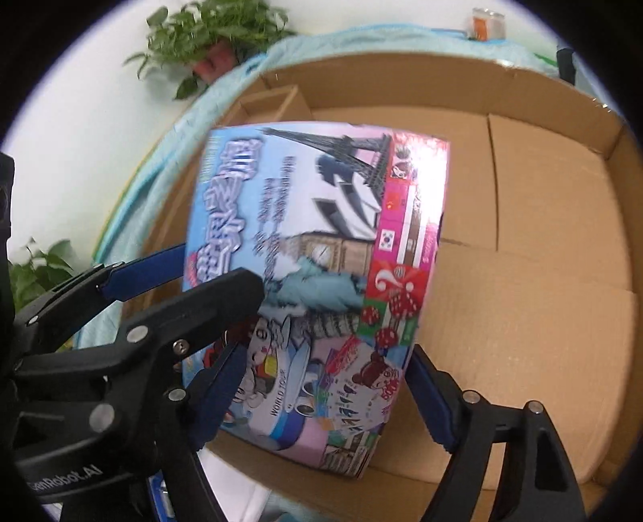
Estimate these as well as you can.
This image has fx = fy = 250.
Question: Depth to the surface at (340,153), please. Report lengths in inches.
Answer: 4 in

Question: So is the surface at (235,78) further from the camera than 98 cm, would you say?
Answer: No

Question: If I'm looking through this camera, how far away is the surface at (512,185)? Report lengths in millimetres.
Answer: 155 mm

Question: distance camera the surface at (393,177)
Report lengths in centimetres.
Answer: 8 cm

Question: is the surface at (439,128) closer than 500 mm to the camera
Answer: Yes

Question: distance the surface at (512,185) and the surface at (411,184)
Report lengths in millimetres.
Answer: 155 mm

